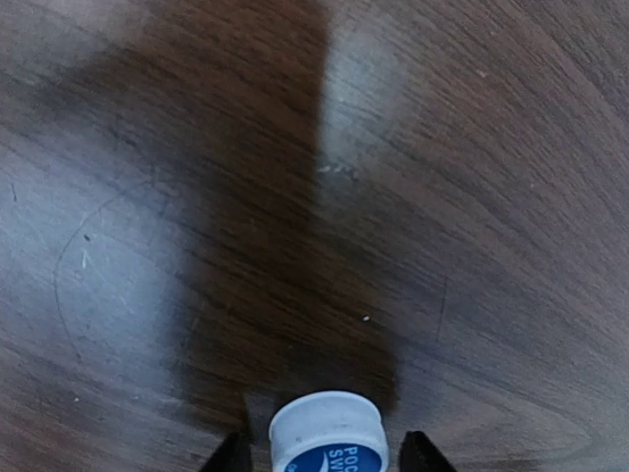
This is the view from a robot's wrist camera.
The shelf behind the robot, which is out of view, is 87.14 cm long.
Input: Work out how far the point at x=330, y=447 is from the camera's viewpoint. (in inches)
Output: 3.1
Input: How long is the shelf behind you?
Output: The shelf behind me is 87.14 cm long.
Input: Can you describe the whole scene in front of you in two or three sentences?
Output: Most of the view is a dark brown wood-grain surface with scratches, small pale specks, a broad shadow and patches of reflected light. At the bottom edge, a white cap-like object with a blue printed face is partly in view. The dark tips of my gripper are on either side of it.
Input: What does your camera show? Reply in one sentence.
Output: A round white object with a blue face and white lettering sits between two dark gripper tips, over a dark brown wood-grain surface.
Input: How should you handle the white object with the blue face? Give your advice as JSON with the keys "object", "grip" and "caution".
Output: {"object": "white cap-like object with a blue face", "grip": "close both fingertips evenly on its opposite sides", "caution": "use gentle force at first, since it is not clear whether it is attached to something below"}
